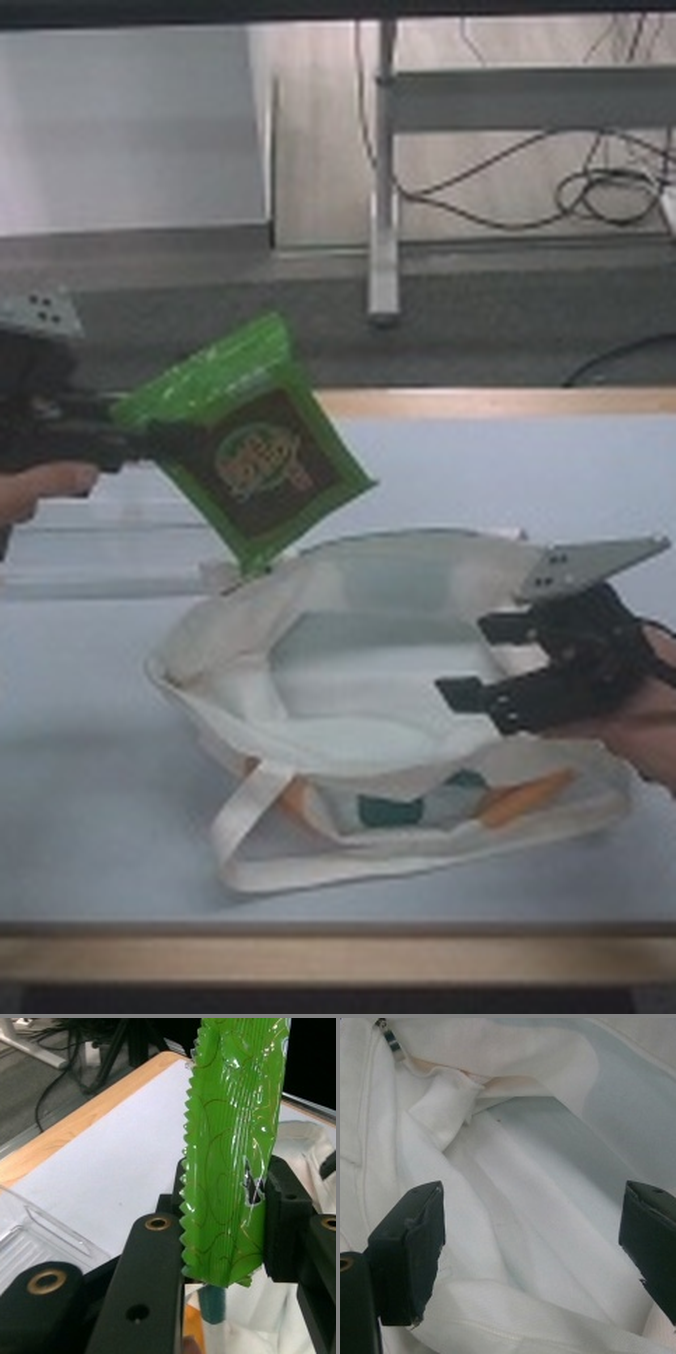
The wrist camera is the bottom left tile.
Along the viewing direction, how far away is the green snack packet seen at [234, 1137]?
Roughly 0.077m
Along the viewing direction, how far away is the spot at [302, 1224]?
Roughly 0.077m
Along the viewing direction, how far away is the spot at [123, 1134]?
Roughly 0.491m
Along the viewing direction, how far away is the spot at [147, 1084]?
Roughly 0.576m
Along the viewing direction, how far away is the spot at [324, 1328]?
Roughly 0.066m
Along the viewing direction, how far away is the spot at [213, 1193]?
Roughly 0.075m
